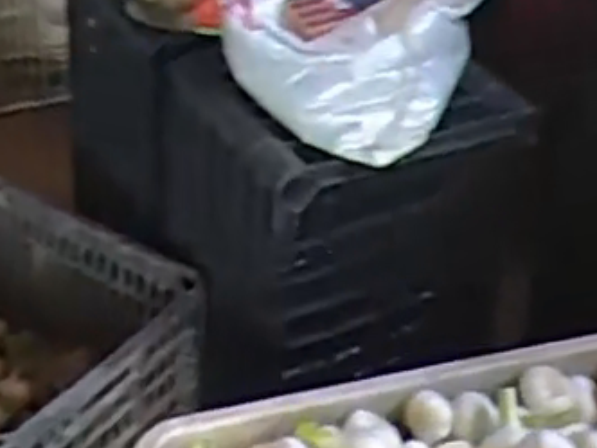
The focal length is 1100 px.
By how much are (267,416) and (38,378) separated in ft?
1.404

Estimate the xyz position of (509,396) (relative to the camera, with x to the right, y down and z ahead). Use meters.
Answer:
(0.182, 0.148, 0.951)

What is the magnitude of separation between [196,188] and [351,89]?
0.226m

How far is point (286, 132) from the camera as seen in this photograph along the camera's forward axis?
3.393 ft

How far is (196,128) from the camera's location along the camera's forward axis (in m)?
1.088

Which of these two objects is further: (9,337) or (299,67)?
(9,337)

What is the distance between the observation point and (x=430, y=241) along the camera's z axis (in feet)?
3.588

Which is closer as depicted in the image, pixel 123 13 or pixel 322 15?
pixel 322 15

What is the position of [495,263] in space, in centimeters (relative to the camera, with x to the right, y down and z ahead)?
(20.1, 4.0, 112.0)

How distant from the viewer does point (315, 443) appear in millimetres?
910

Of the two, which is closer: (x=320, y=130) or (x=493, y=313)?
(x=320, y=130)

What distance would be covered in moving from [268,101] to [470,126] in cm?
19.2

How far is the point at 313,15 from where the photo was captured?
1.062 meters

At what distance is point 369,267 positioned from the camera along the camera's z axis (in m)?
1.101

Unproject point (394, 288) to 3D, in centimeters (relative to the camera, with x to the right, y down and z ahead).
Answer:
(9.8, 6.6, 113.0)

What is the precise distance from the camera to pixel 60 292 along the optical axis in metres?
1.430

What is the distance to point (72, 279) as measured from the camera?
1.400m

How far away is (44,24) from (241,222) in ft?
3.114

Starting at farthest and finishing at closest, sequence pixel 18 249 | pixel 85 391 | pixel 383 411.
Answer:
pixel 18 249 → pixel 85 391 → pixel 383 411

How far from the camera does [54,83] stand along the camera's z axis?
194.5 centimetres

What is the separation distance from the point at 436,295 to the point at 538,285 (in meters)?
0.106

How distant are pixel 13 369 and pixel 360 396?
51.5cm

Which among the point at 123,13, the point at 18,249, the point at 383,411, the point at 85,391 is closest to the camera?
the point at 383,411
